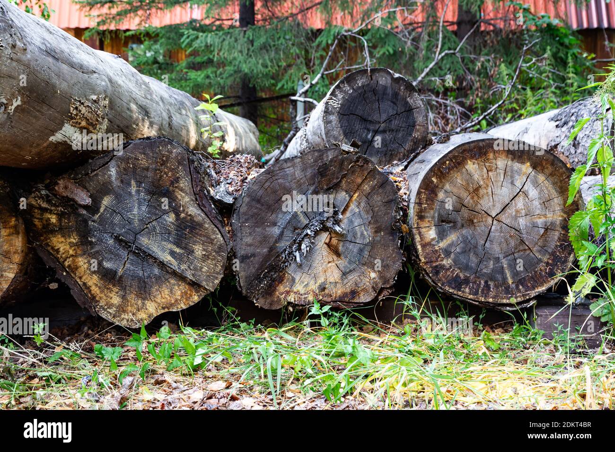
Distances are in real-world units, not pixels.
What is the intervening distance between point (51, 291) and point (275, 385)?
6.73ft

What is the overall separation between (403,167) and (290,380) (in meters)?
2.03

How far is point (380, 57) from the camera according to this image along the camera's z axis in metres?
7.89

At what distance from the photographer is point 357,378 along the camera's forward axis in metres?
2.31

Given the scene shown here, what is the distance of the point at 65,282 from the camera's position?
2.95m

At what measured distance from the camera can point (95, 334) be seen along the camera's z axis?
3.15 metres

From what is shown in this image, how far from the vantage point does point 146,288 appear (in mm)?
2977

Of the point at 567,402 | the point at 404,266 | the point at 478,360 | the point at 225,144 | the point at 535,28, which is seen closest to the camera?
the point at 567,402

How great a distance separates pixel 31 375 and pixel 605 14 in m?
10.6

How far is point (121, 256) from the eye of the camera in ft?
9.68

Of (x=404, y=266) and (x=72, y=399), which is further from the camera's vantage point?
(x=404, y=266)

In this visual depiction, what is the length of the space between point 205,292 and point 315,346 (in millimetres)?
782

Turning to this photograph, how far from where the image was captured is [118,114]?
3.07 m

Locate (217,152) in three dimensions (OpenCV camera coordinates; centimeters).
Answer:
(-88, -73, 468)

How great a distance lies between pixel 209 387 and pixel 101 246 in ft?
3.89

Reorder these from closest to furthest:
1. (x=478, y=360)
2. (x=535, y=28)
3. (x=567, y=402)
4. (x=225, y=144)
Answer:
(x=567, y=402), (x=478, y=360), (x=225, y=144), (x=535, y=28)

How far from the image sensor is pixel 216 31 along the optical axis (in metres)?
7.80

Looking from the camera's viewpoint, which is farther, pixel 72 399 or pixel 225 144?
pixel 225 144

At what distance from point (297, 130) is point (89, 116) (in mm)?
3309

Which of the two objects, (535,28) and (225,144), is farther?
(535,28)

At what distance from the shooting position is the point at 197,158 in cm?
306

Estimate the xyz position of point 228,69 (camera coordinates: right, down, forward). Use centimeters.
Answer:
(-128, -253, 768)
